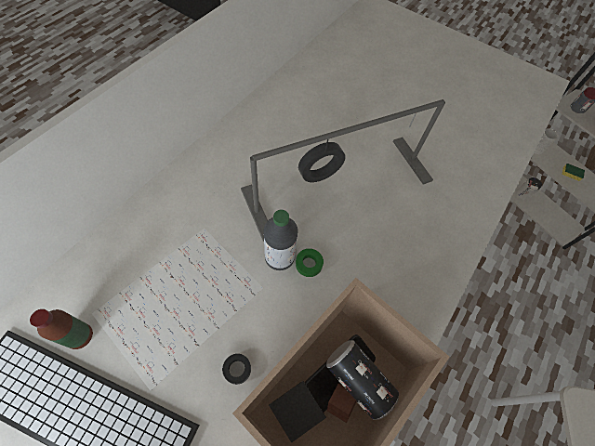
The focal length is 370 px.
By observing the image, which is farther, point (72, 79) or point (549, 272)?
point (72, 79)

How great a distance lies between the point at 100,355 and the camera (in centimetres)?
73.8

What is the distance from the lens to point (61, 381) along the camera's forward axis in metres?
0.696

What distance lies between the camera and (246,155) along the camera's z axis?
1.003 metres

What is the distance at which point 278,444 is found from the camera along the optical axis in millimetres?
679

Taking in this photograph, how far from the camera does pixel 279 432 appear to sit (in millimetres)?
688

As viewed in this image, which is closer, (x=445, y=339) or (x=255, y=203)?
(x=255, y=203)

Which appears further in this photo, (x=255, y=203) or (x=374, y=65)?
(x=374, y=65)

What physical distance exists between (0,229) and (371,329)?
72.7cm

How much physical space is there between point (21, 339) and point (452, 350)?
158.6cm

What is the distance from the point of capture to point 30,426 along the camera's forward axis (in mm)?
661

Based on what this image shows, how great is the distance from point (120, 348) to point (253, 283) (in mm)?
297

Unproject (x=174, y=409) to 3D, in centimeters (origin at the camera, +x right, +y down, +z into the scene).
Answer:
(-23.4, 35.4, 70.0)

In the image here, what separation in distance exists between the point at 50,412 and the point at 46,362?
9.1 cm

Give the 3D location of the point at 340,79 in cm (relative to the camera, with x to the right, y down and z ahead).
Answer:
(13.8, -45.7, 117.2)

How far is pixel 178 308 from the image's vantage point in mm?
792

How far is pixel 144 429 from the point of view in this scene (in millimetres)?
667

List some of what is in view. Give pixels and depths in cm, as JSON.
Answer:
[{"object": "tile", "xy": [297, 411], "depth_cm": 66.7}, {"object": "bottle", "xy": [280, 241], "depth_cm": 72.5}, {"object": "cube", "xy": [341, 403], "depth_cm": 65.3}, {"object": "can", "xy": [363, 380], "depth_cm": 61.6}]
